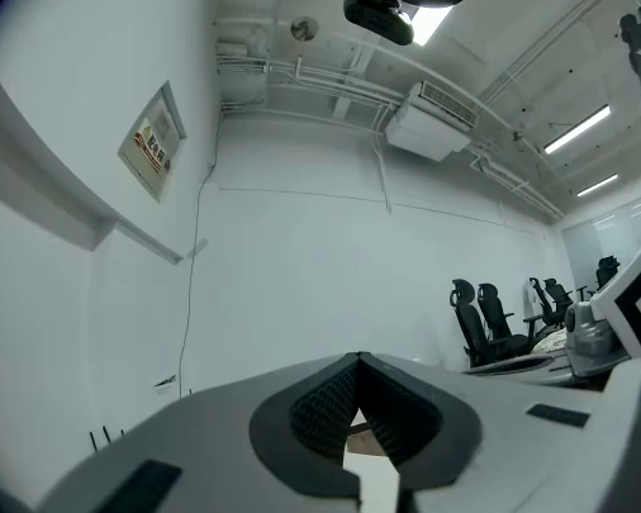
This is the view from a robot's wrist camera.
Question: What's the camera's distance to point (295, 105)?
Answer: About 175 cm from the camera.

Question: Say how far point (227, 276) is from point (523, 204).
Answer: 607 cm or so.

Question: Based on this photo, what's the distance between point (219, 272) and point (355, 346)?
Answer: roughly 114 cm

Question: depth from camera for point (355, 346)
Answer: Maybe 138 cm.

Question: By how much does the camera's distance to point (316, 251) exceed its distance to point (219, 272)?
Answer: Looks like 21 cm.

